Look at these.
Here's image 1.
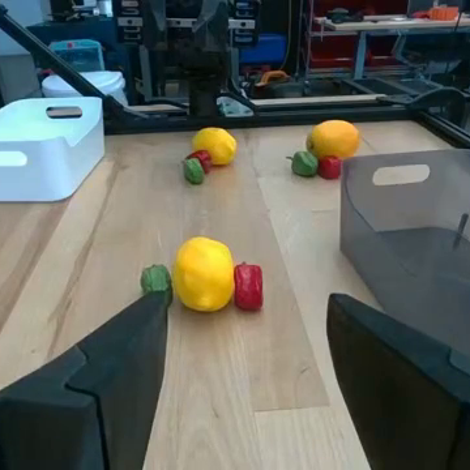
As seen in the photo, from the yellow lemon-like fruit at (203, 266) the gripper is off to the right.
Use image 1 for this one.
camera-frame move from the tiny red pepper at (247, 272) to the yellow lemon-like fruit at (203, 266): 35 millimetres left, 6 millimetres up and 23 millimetres back
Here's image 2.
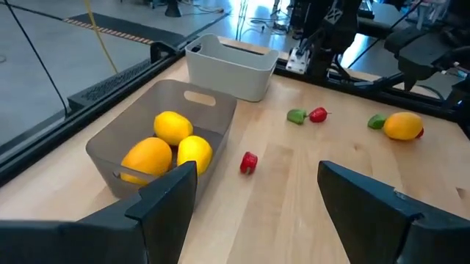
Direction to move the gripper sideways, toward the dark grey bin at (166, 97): left.
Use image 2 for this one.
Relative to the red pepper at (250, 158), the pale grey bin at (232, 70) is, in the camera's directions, 30 millimetres left, 168 millimetres up and 128 millimetres forward.
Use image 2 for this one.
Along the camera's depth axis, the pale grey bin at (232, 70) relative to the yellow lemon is farther.
